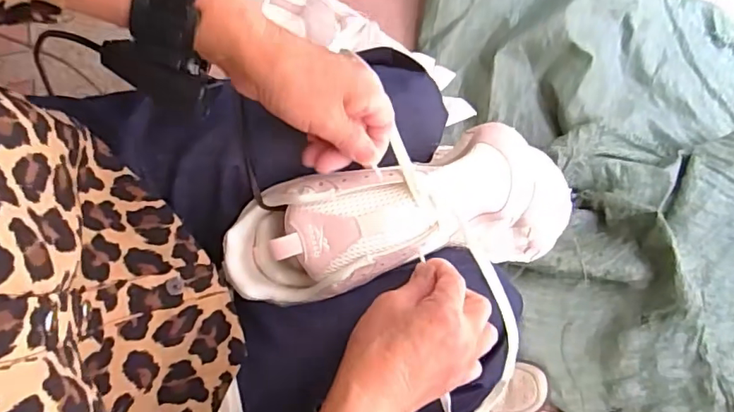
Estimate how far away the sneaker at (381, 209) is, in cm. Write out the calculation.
Edges: (223, 245), (567, 182)
Real size parallel to the image plane: about 28.0 cm
Size in the image = sqrt((567 - 223)^2 + (245 - 182)^2) = 350 px
Focal length: about 530 px
Distance = focal length * real size / size in the image = 530 * 28.0 / 350 = 42.4 cm
